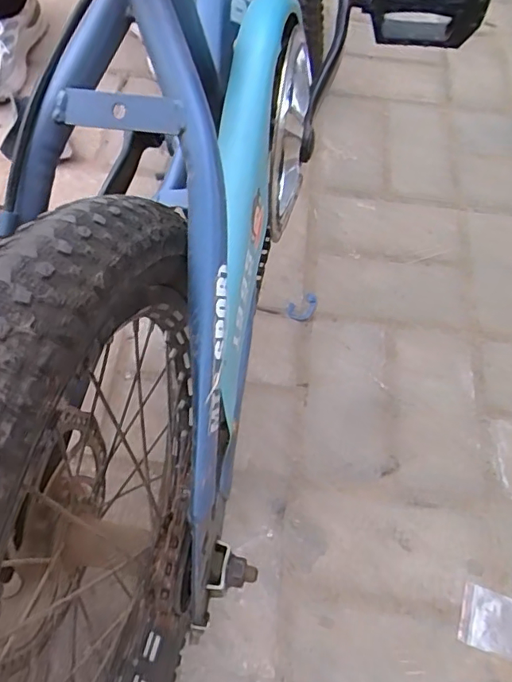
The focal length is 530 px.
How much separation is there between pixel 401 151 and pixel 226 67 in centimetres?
47.1

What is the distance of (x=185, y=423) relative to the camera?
439 mm

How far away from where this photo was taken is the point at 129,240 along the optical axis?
0.22m

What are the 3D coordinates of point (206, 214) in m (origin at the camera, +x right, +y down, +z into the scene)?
(-0.023, -0.059, 0.245)

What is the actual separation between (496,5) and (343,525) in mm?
897

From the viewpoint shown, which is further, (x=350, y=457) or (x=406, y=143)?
(x=406, y=143)

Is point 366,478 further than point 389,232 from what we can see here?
No

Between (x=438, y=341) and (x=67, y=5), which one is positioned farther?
(x=67, y=5)

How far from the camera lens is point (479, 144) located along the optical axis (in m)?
0.78

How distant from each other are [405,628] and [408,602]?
22 mm

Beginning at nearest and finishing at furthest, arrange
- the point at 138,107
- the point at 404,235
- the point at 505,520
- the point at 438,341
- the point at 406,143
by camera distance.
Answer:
the point at 138,107
the point at 505,520
the point at 438,341
the point at 404,235
the point at 406,143

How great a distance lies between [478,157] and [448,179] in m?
0.07

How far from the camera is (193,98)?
24.3 cm

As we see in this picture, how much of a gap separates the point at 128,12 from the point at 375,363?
443 mm

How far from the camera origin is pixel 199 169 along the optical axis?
24.3cm

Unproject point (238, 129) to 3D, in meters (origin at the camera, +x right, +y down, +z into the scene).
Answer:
(-0.011, -0.125, 0.311)

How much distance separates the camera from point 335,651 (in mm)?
466

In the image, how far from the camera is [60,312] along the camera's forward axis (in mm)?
175

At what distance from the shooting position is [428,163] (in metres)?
0.75

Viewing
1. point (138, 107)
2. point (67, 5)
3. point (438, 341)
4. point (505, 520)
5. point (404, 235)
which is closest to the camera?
point (138, 107)

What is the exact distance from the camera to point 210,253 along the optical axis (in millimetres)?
245

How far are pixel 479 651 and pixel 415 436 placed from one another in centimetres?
20.0

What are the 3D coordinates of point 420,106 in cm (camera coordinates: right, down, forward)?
(25.5, -36.1, 81.3)
